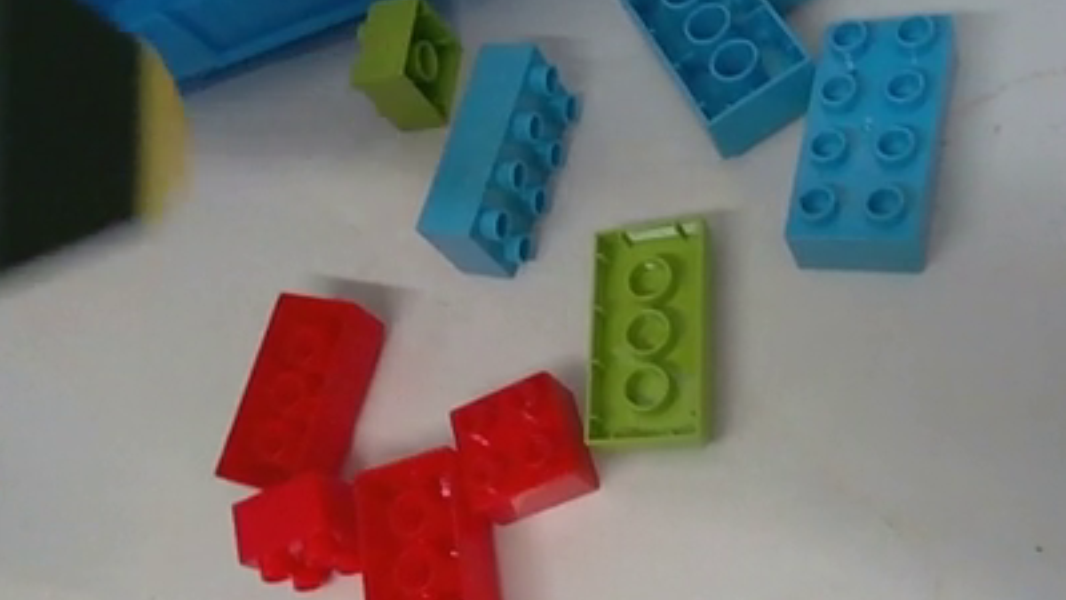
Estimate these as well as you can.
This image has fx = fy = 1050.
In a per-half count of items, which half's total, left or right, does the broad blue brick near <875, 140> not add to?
left

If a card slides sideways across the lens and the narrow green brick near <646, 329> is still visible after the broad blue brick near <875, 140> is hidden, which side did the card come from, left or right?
right

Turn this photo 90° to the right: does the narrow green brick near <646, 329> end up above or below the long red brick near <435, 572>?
below

